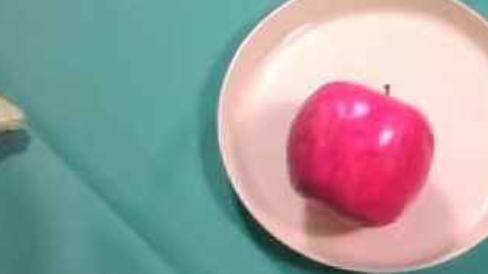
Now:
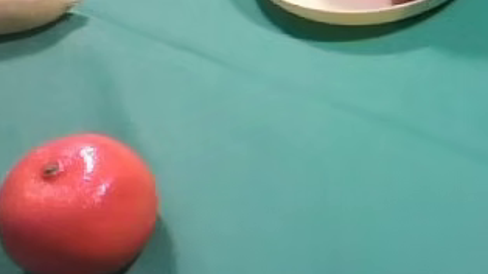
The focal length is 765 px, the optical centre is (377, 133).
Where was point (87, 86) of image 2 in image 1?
[13, 251]
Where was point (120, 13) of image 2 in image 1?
[73, 139]
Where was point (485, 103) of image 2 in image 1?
out of view
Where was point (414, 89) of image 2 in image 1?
out of view
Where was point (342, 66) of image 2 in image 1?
out of view
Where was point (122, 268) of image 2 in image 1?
out of view
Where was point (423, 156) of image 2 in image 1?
out of view
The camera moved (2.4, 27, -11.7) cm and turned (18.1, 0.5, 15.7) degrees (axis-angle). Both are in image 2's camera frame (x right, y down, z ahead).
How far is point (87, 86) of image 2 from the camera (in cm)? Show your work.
Same point in image 1: (13, 251)
Lens distortion: small
With the camera's turn undone = (13, 251) rotated by (-18.1, -0.5, -15.7) degrees = (44, 633)
Parallax in y = 633 − 86 = 547 px
Pixels from centre = 633 − 133 = 500 px
Depth = (focal length × move down − pixels from centre × move ahead) ÷ parallax = (765 × 27 − 500 × (-11.7)) ÷ 547 = (20655 − (-5850)) ÷ 547 = 26505 ÷ 547 = 48.5 cm
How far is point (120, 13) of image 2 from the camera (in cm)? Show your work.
Same point in image 1: (73, 139)
Lens distortion: small
With the camera's turn undone = (73, 139) rotated by (-18.1, -0.5, -15.7) degrees = (91, 479)
Parallax in y = 479 − 13 = 466 px
Pixels from centre = 479 − 133 = 346 px
Depth = (focal length × move down − pixels from centre × move ahead) ÷ parallax = (765 × 27 − 346 × (-11.7)) ÷ 466 = (20655 − (-4048.2)) ÷ 466 = 24703.2 ÷ 466 = 53.0 cm
